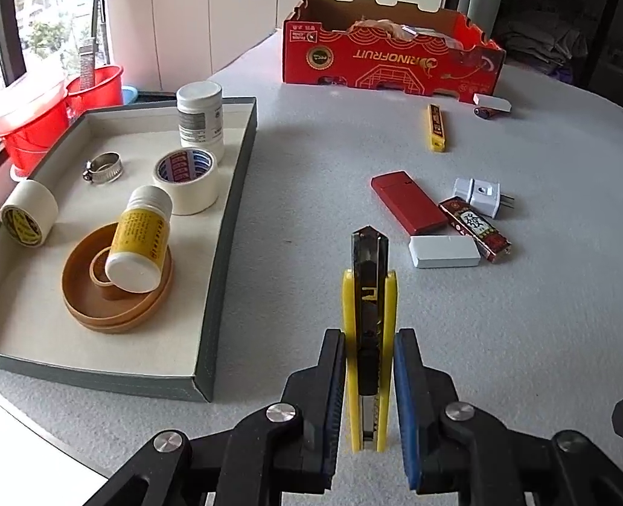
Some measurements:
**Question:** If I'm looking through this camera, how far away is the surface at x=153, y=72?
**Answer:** 1433 mm

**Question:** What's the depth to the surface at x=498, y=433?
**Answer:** 65 mm

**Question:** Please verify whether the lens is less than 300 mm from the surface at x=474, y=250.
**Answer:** yep

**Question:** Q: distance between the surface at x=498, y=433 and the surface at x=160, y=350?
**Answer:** 190 mm

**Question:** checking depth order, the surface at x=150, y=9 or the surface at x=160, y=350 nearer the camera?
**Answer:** the surface at x=160, y=350

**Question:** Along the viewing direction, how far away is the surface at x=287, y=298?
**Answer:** 235 mm

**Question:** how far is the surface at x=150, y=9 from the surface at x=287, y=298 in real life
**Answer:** 1575 mm

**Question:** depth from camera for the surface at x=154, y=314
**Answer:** 219 mm

